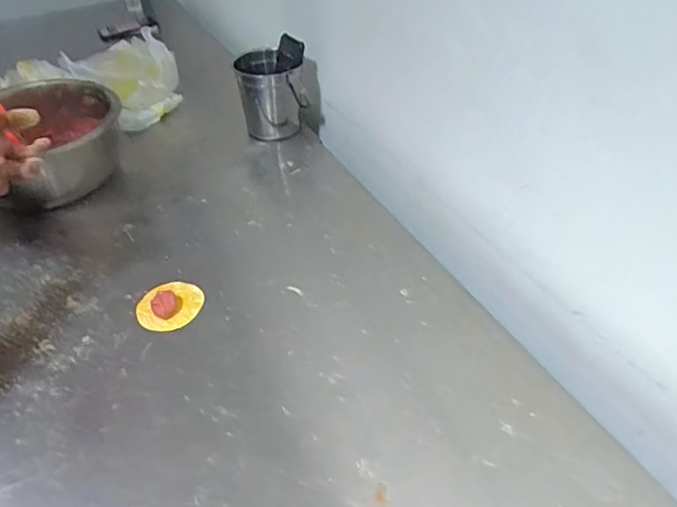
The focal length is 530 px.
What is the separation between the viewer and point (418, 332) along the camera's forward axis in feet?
2.091

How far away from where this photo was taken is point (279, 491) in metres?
0.497

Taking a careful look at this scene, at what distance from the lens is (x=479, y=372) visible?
0.586 m

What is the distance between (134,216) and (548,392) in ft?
2.132

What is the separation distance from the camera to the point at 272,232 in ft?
2.646

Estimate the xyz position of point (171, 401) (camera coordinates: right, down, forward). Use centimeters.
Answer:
(-18.6, 16.4, 57.6)

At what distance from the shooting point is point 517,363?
1.926 ft

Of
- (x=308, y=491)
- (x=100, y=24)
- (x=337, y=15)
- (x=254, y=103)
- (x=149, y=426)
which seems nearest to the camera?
(x=308, y=491)

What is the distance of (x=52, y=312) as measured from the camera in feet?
2.224

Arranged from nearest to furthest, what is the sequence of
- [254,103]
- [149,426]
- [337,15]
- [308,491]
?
[308,491] < [149,426] < [337,15] < [254,103]

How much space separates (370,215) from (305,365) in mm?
274

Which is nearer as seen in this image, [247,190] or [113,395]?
[113,395]

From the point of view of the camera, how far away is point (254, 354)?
0.620 meters

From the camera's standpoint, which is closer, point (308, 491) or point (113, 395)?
point (308, 491)

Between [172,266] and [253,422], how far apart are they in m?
0.294

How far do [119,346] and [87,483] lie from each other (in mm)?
172

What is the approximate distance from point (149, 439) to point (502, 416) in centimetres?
36.8

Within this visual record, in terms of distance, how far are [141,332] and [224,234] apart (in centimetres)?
21.5

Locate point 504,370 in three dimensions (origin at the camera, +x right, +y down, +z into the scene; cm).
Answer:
(18.1, 12.7, 58.3)

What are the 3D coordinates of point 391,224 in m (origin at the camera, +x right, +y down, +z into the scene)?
(0.077, -0.043, 0.767)

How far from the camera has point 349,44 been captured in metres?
0.870

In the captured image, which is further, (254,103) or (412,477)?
(254,103)

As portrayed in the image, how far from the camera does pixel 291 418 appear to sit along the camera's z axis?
1.812ft
